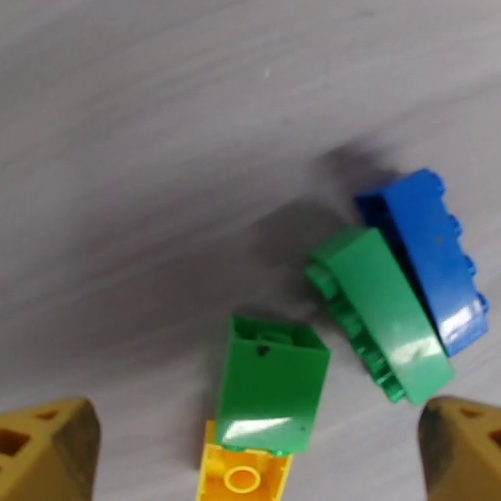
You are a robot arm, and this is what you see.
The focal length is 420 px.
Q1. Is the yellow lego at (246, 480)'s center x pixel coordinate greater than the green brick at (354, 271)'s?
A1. no

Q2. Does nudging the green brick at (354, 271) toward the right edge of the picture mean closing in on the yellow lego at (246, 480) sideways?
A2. no

